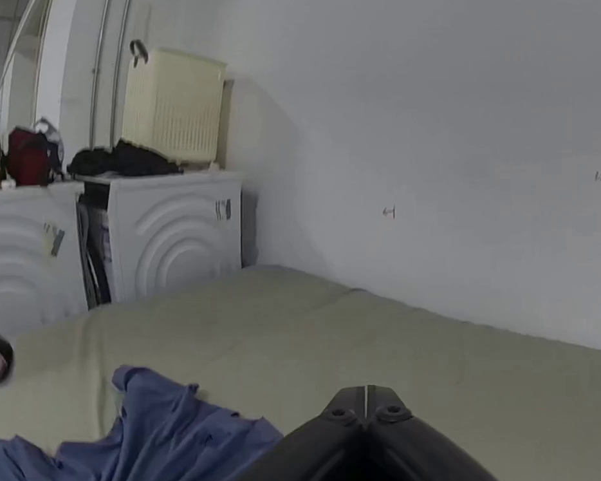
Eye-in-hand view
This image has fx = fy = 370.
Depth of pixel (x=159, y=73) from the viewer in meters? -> 1.28
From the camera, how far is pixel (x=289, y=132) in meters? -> 1.42
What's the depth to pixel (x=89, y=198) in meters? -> 1.06
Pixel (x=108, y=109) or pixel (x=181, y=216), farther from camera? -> pixel (x=108, y=109)
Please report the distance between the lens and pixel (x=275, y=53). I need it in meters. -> 1.42
